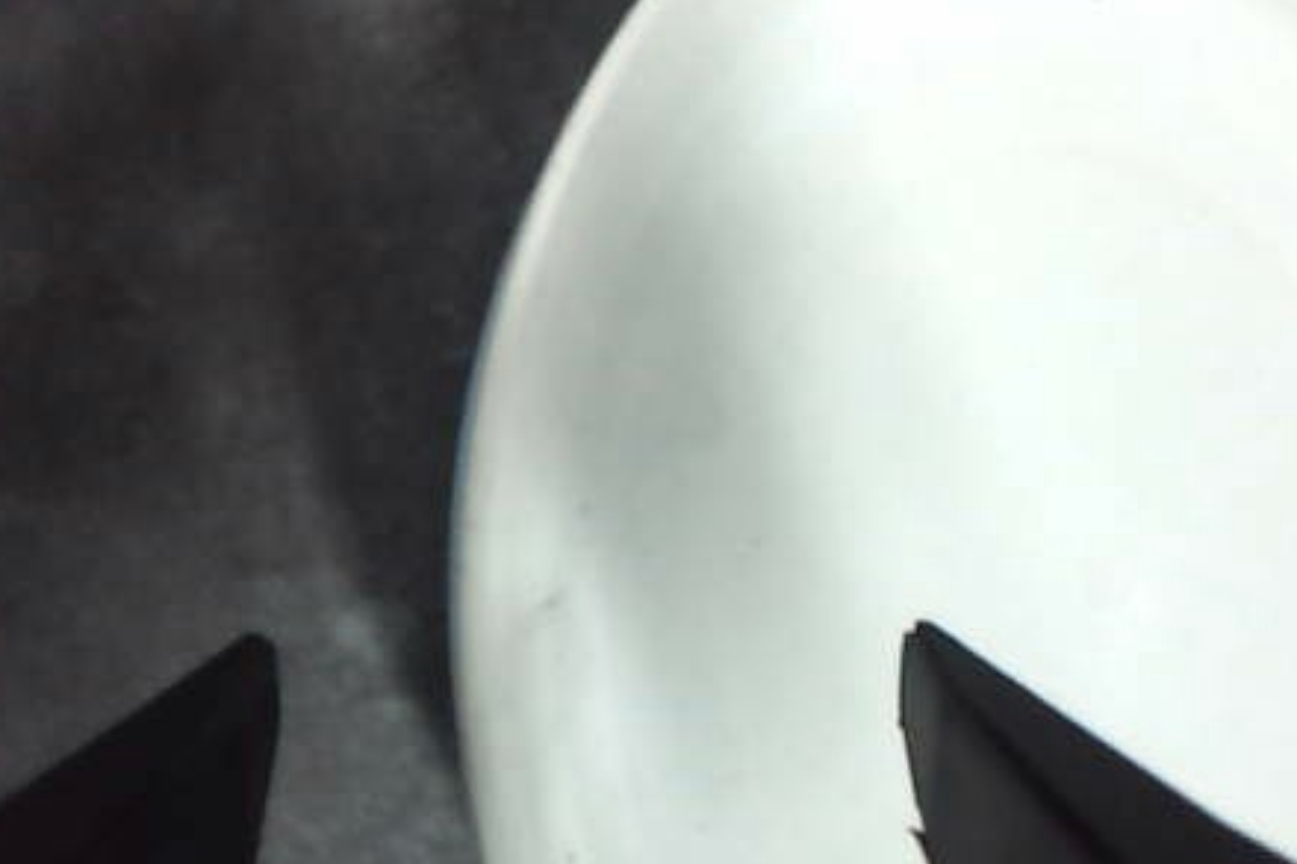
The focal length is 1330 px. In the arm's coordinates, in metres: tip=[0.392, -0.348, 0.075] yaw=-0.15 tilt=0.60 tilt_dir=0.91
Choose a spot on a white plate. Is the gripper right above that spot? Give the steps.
White plate: pixel (1015, 263)
Where the gripper would land: (532, 653)
Error right in the image ≈ 0.074 m
Error up in the image ≈ 0.052 m
Image right, in the arm's axes = (cos(yaw), sin(yaw)) = (cos(-0.15), sin(-0.15)) = (0.989, -0.149)
Image up, in the arm's axes = (-sin(yaw), cos(yaw)) = (0.149, 0.989)
Move = error right × image right + error up × image up = 0.074 × (0.989, -0.149) + 0.052 × (0.149, 0.989) = (0.081, 0.040) m
Goal = tip + move = (0.392, -0.348) + (0.081, 0.040) = (0.473, -0.308) m
Length of the move = √(0.081² + 0.040²) = 0.090 m
Lined up (within 0.02 m)? 0.090 ≥ 0.02, so no
